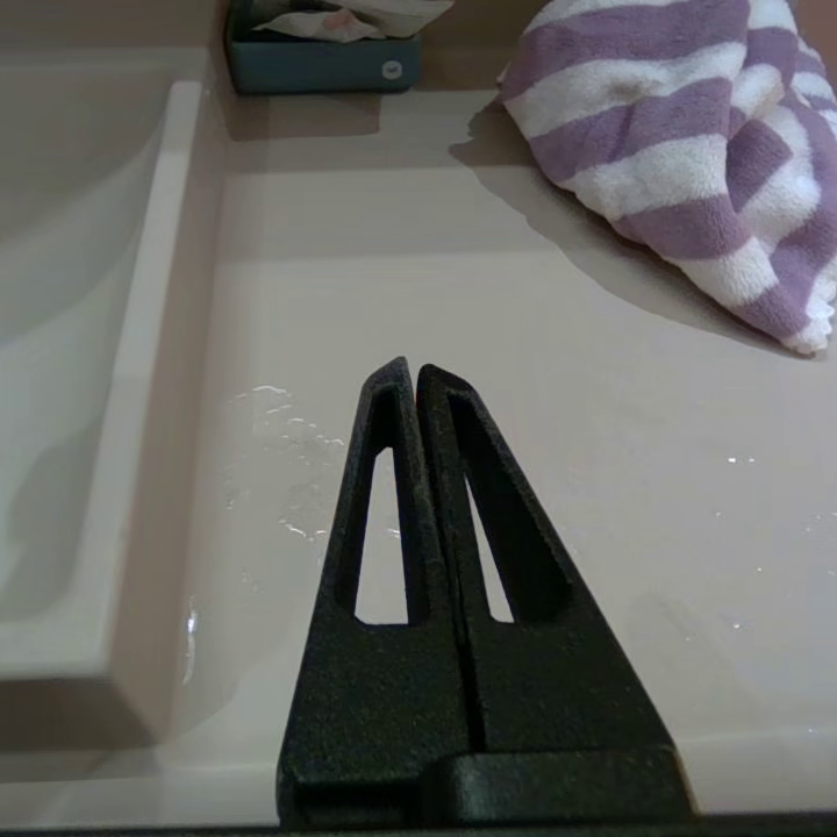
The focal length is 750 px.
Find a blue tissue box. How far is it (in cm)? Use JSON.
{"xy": [277, 62], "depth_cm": 42.6}
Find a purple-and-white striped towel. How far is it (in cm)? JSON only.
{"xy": [670, 102], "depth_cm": 32.4}
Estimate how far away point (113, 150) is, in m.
0.381
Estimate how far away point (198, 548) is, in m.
0.281
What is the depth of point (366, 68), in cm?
43.7
